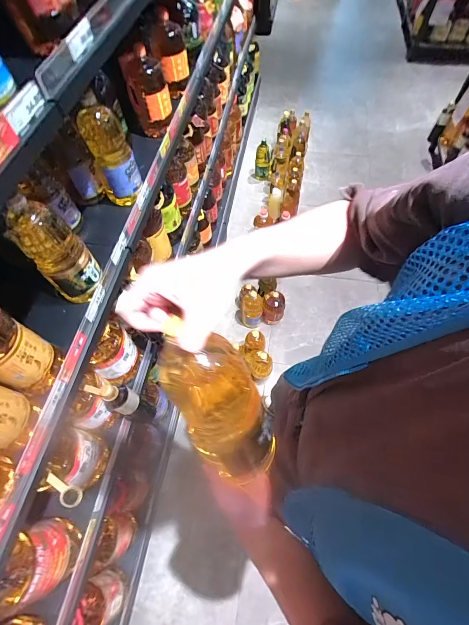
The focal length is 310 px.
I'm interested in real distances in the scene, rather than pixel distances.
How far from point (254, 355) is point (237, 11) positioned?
7.656 ft

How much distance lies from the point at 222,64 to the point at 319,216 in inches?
75.70

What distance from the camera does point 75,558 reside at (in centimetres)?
80.2

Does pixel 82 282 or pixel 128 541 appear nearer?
pixel 82 282

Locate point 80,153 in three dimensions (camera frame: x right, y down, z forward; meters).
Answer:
(-0.405, -0.420, 0.817)

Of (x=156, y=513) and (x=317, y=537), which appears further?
(x=156, y=513)

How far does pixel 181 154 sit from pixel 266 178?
3.560 feet

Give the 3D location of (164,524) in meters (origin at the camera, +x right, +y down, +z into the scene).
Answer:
(-0.285, 0.864, 1.260)

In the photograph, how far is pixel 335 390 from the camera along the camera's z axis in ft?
1.226

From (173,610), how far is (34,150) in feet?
5.082

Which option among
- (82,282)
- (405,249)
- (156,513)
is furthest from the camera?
(156,513)

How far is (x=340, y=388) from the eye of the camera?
0.362 m

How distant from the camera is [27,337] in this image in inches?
22.28

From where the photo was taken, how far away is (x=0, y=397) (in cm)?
51.8

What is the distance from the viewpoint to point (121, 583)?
41.46 inches

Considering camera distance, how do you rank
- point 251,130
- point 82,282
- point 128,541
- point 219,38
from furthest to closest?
point 251,130 → point 219,38 → point 128,541 → point 82,282

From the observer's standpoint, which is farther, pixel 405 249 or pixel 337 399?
pixel 337 399

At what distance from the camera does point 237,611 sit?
3.782 feet

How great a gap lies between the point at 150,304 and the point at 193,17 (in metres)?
1.568

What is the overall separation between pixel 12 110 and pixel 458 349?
64.7 cm

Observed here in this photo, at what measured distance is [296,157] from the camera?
205.5cm

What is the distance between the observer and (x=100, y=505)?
35.12 inches

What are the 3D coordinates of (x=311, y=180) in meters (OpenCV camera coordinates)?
(0.547, -0.940, 2.207)
